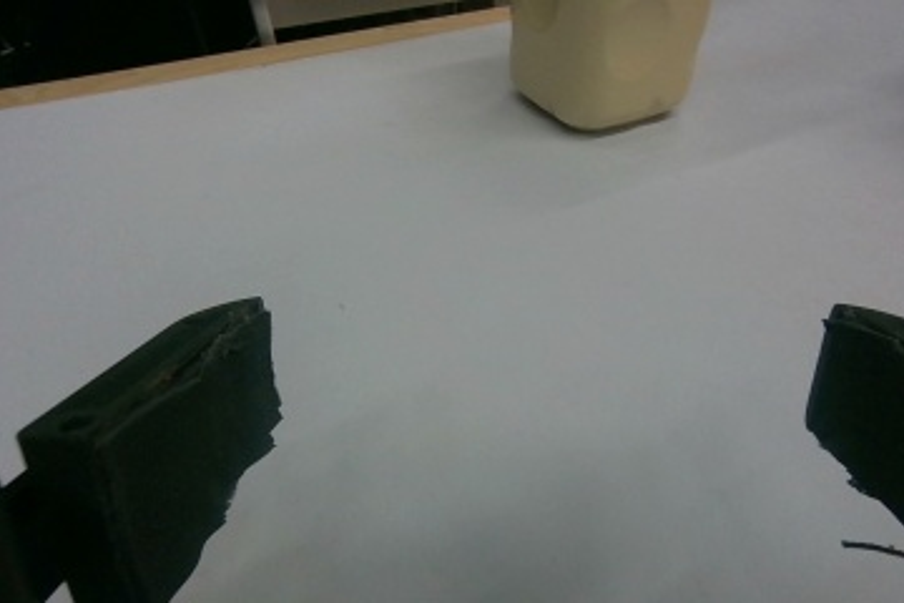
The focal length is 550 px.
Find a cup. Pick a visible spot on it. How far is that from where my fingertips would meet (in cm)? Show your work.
Where the fingertips would meet: at (536, 338), depth ≈ 11.4 cm
Cup: at (611, 56), depth ≈ 25.9 cm
Ahead = object depth − fingertip depth = 25.9 − 11.4 = 14.5 cm
Right of the fingertips ≈ 4.8 cm
Down from the fingertips ≈ -12.4 cm
Total distance = √(ahead² + right² + down²) = √(14.5² + 4.8² + (-12.4)²) = 19.7 cm
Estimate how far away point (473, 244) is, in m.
0.225
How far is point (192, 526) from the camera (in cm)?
6.6
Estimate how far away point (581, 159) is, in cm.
27.5
